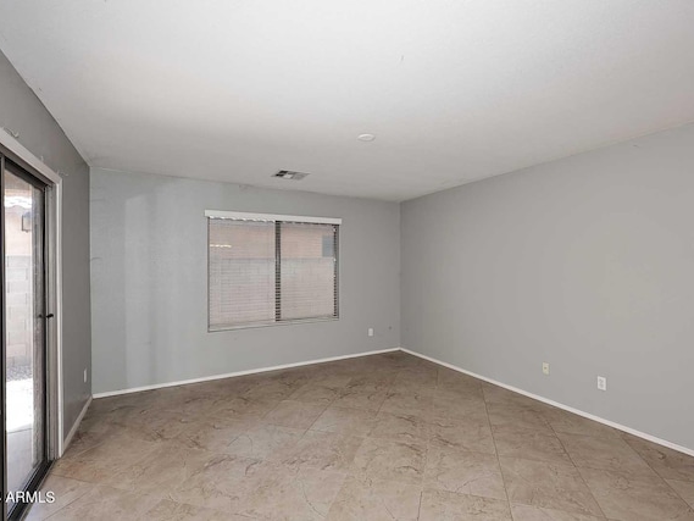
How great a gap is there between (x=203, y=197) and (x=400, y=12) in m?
3.54

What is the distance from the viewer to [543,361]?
3659 millimetres

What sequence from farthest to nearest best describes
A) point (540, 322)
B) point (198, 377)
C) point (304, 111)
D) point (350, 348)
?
point (350, 348) → point (198, 377) → point (540, 322) → point (304, 111)

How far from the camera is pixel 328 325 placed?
5243 millimetres

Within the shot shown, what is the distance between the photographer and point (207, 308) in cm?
443

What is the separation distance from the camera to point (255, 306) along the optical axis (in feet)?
15.6

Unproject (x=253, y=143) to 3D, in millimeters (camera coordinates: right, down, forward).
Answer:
(-795, -995, 3096)

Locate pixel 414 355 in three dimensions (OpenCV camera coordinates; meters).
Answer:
(1.02, 1.44, 5.44)

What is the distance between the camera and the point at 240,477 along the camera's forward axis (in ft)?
7.89

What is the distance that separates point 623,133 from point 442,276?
264 centimetres

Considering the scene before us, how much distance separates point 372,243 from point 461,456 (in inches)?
137

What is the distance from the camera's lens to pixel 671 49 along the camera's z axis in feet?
5.54

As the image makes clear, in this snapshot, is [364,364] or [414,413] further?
[364,364]

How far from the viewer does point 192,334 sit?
434cm

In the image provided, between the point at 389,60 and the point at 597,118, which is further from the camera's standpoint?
the point at 597,118

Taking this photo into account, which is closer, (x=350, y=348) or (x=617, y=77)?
(x=617, y=77)

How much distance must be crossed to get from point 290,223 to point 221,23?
348 centimetres

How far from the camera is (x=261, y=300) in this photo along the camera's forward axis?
189 inches

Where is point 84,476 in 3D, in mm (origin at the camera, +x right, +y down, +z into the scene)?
(-1729, 1425, 2435)

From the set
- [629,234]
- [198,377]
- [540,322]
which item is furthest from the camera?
[198,377]

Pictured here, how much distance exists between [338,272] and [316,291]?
0.42m

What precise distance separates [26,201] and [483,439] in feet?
11.8

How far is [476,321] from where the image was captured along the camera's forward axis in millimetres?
4440
